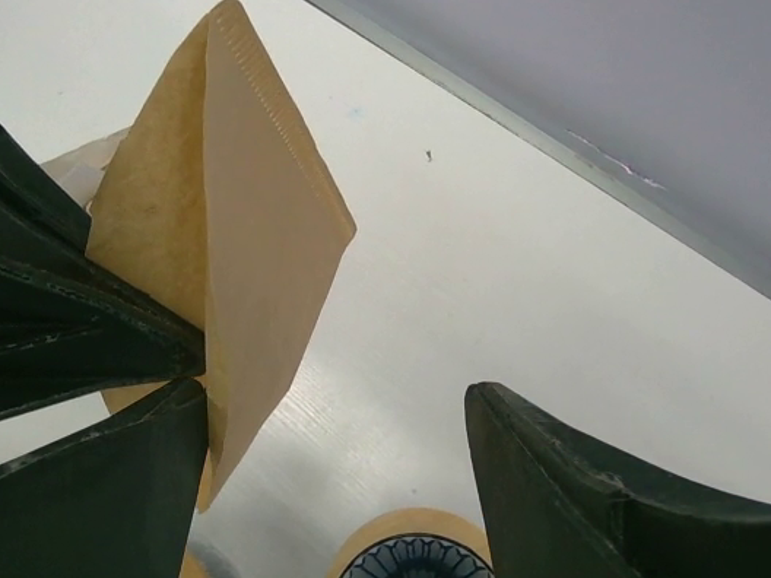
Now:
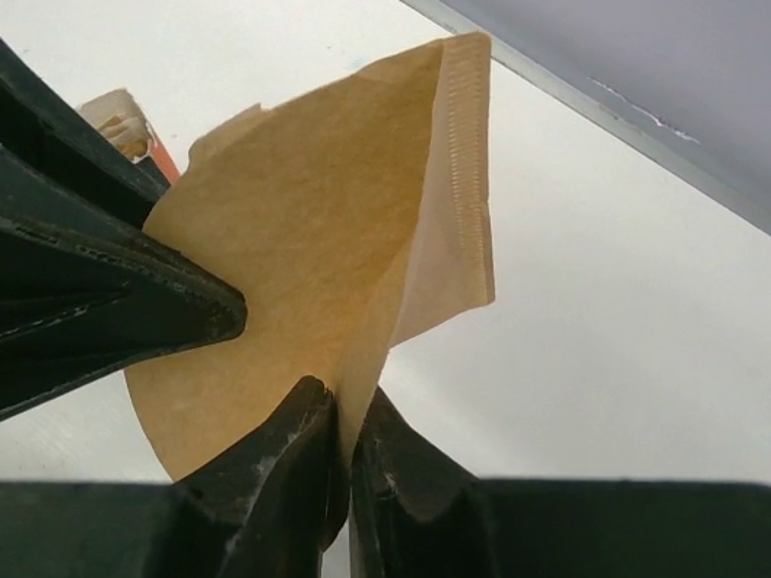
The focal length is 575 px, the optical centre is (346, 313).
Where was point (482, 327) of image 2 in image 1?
[462, 351]
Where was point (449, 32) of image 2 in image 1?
[442, 89]
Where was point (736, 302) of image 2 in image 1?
[701, 335]
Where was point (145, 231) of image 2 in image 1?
moved
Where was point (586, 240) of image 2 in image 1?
[561, 274]
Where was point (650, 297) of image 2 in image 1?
[620, 328]
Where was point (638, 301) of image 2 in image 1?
[609, 331]
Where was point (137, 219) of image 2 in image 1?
moved
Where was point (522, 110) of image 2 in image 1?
[504, 156]
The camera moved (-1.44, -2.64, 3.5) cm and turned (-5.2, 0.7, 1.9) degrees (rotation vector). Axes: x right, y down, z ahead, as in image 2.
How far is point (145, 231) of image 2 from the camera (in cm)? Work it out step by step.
Match in image 1: it moved, so can't triangulate
Estimated depth ≈ 12.7 cm
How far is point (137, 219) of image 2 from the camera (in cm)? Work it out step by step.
Match in image 1: it moved, so can't triangulate
Estimated depth ≈ 13.5 cm
